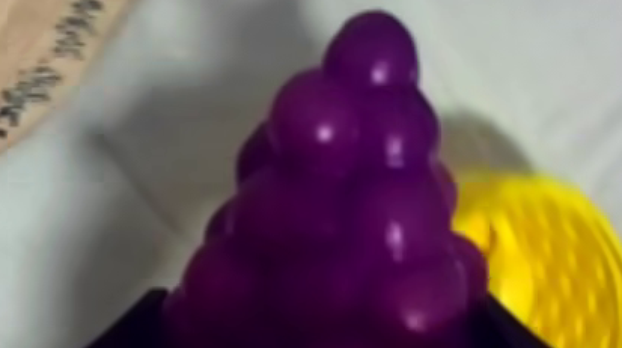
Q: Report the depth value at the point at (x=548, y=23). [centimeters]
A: 32.0 cm from the camera.
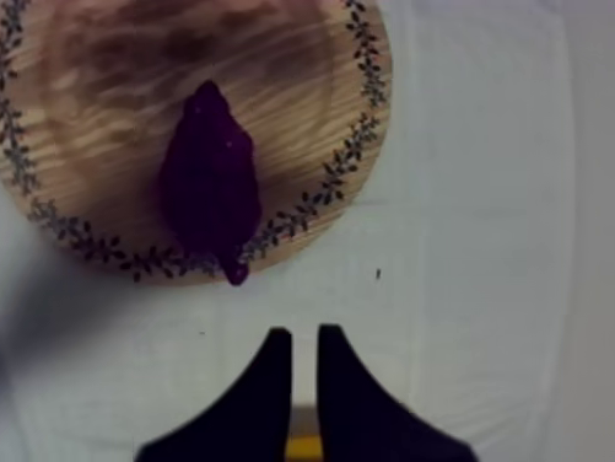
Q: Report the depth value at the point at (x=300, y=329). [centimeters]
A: 36.5 cm from the camera.
